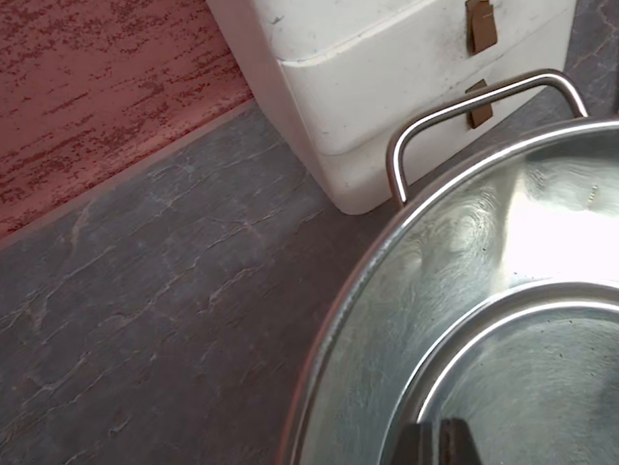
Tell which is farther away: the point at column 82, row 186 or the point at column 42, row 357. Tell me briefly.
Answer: the point at column 82, row 186
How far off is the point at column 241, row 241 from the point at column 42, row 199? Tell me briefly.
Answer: Estimated: 21.7 cm.
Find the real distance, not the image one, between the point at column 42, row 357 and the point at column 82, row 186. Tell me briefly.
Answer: Straight line: 16.9 cm.
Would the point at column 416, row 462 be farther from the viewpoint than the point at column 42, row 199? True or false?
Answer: False
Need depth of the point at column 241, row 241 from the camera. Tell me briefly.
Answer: Roughly 41.2 cm.
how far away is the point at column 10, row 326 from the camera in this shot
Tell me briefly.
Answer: Roughly 43.8 cm.
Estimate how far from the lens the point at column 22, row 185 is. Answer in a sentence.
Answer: Its depth is about 49.6 cm.
